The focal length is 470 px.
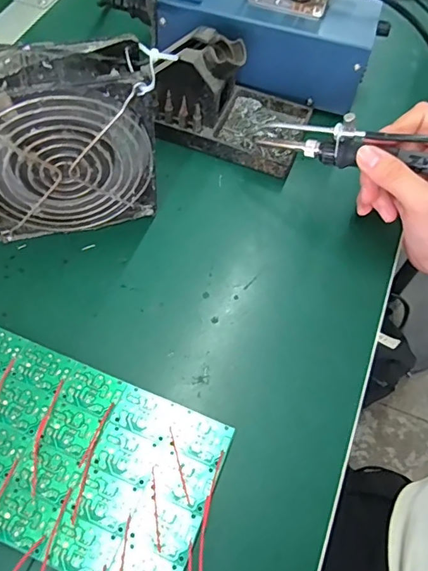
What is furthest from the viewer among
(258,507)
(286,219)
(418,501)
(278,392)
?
(418,501)

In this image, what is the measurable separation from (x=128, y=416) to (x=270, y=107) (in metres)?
0.30

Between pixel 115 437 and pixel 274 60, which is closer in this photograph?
pixel 115 437

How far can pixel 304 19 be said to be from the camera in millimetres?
390

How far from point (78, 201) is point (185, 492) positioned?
0.662 feet

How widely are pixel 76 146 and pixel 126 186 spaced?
48mm

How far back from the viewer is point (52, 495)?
245mm

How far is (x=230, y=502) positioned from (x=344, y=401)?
96 millimetres

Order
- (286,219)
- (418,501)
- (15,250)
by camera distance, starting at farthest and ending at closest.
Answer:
(418,501)
(286,219)
(15,250)

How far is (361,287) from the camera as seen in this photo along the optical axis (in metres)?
0.34

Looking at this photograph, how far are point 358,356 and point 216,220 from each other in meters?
0.14

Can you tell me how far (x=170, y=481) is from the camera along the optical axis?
0.25 metres

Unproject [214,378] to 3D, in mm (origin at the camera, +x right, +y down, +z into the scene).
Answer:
(0, 61, 303)

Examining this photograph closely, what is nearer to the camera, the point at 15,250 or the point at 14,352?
the point at 14,352

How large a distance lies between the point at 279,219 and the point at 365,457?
834mm

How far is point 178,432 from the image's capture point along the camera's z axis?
10.58 inches

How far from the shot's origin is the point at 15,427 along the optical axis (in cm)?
26.1

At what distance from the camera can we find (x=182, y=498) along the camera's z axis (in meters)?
0.25

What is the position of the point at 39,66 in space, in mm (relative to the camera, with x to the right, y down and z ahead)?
(-97, -122, 260)

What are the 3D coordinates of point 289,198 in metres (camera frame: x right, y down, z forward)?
(0.060, -0.069, 0.383)

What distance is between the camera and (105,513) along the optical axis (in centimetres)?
24.4

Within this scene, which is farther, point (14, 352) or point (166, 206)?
point (166, 206)

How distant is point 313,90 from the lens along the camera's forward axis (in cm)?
42.0
